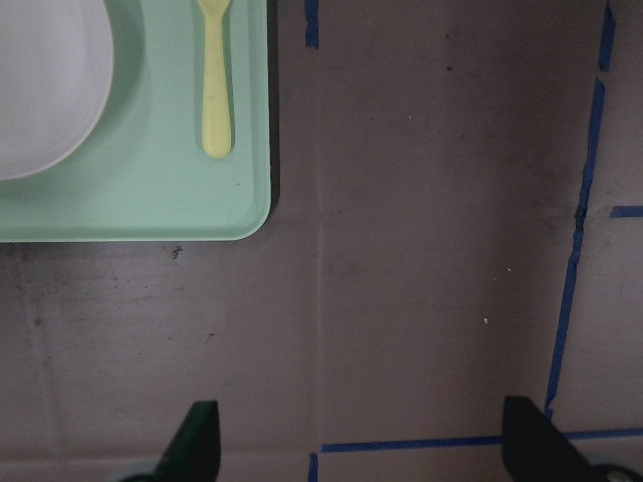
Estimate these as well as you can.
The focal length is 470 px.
Q1. Please identify which of the point at (467, 74) and the point at (581, 348) is nearest the camera.
A1. point at (467, 74)

Q2. Please identify which of the point at (374, 393) and the point at (486, 131) is nearest the camera.
A2. point at (486, 131)

Q3. What's the depth to the point at (387, 268), in mm? Roughly is fine. Number only.
A3. 410

Q4. Depth to the point at (260, 177), please. (Unit: mm) Roughly is fine. Number only.
A4. 377

Q5. depth of the point at (357, 285)
(Unit: mm) Roughly is fine. Number only.
A5. 413

Q6. Using depth, how far is the point at (467, 74) from the point at (260, 177), in mm? Roughly is fine. Number only.
A6. 183

